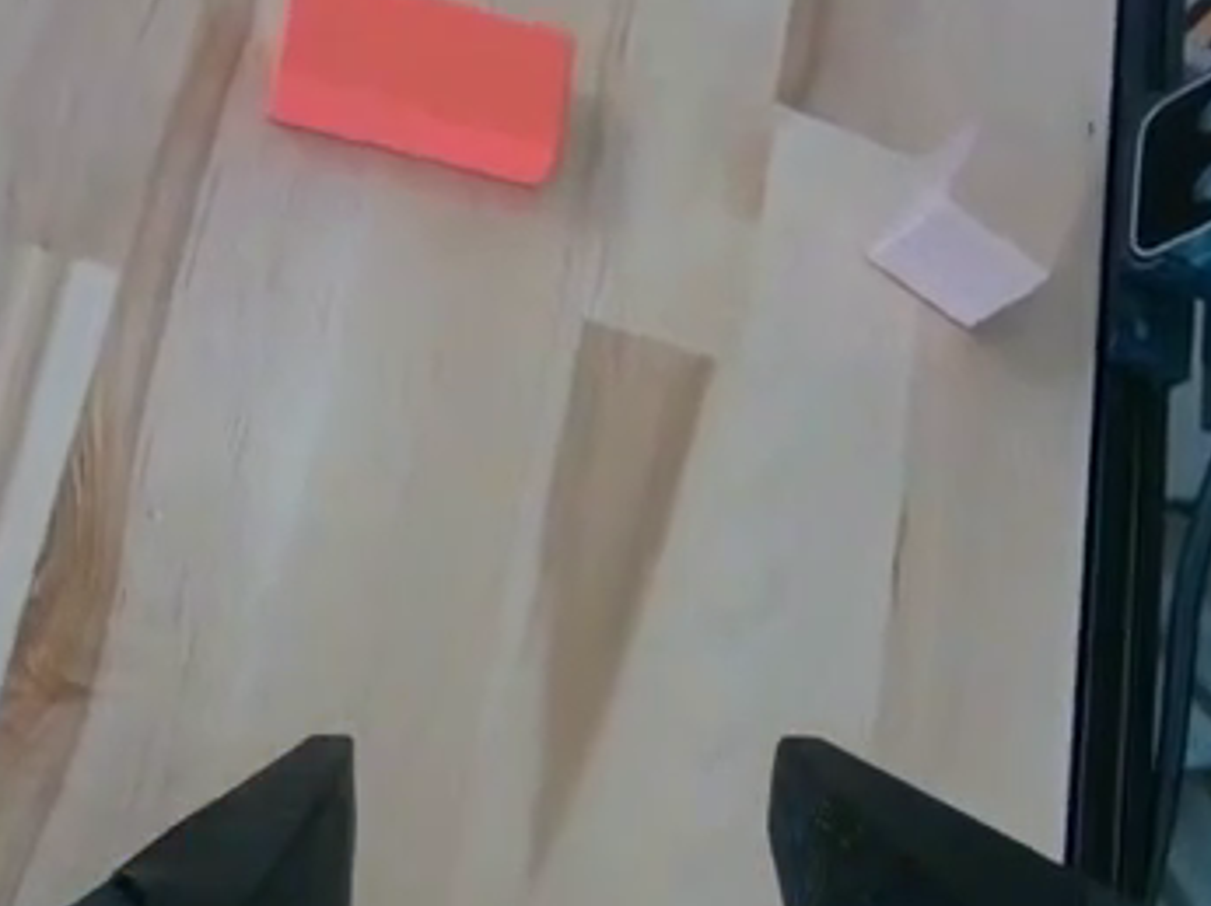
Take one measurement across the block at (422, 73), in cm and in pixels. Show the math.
Actual size ≈ 6.0 cm
Edges: (286, 39), (567, 111)
Size in pixels = √((567 - 286)² + (111 - 39)²) = 290 px
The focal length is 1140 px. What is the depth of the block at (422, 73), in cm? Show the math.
Distance from the camera = focal length × actual size / size in pixels = 1140 × 6.0 / 290 = 23.6 cm
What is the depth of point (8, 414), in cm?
21.4
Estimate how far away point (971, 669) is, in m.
0.258
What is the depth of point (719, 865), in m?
0.233
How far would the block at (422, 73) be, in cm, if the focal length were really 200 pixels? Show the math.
Distance from the camera = focal length × actual size / size in pixels = 200 × 6.0 / 290 = 4.1 cm
